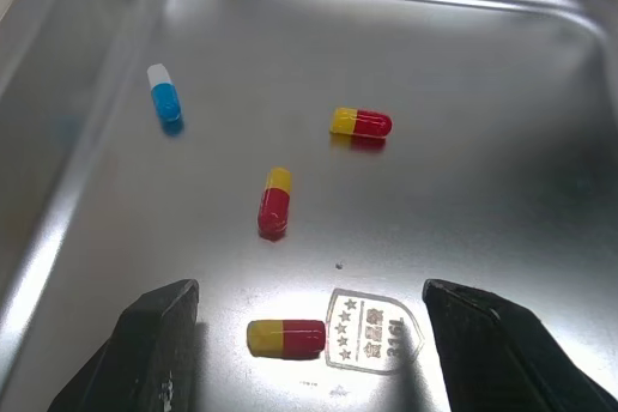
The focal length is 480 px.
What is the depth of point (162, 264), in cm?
12.0
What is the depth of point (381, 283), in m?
0.117
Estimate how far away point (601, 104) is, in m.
0.145
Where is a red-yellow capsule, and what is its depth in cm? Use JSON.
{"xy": [290, 338], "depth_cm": 10.6}
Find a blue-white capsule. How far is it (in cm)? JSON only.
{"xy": [163, 90], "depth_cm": 13.9}
